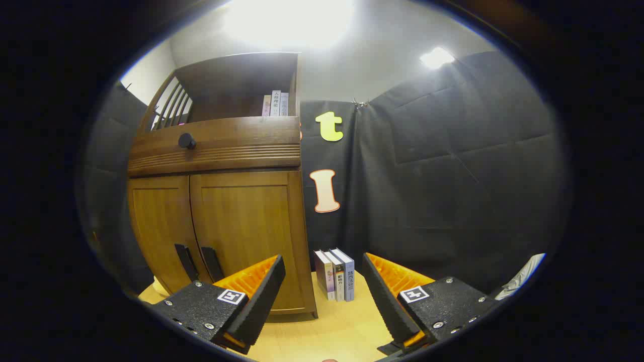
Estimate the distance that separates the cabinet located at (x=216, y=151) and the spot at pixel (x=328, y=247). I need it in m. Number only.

0.816

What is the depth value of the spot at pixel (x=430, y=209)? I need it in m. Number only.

0.650

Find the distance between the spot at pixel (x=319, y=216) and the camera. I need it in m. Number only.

0.871

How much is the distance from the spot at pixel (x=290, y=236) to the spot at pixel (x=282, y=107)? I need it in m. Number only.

0.429

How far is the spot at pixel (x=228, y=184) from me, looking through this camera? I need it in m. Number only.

0.304

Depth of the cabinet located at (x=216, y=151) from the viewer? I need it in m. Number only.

0.290

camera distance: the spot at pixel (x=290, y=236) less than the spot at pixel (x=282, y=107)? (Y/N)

Y

